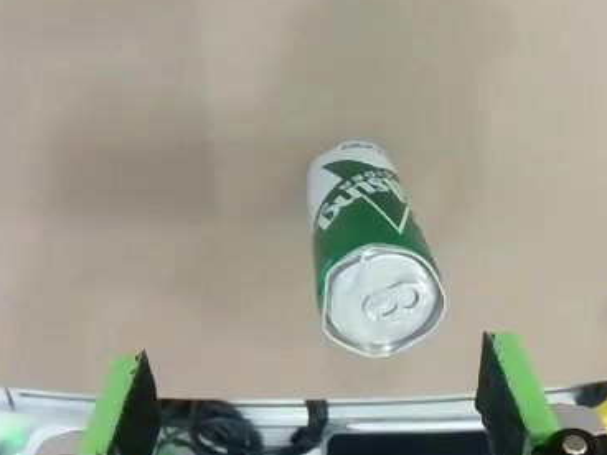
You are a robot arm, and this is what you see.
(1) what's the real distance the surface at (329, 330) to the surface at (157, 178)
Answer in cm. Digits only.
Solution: 16.8
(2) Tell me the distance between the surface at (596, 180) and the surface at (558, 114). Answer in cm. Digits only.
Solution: 5.4
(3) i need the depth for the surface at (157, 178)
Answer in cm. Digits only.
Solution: 35.3
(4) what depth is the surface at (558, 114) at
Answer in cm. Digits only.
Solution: 33.4
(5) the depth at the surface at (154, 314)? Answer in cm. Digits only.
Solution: 39.3
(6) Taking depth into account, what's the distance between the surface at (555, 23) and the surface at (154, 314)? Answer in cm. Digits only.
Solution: 31.4
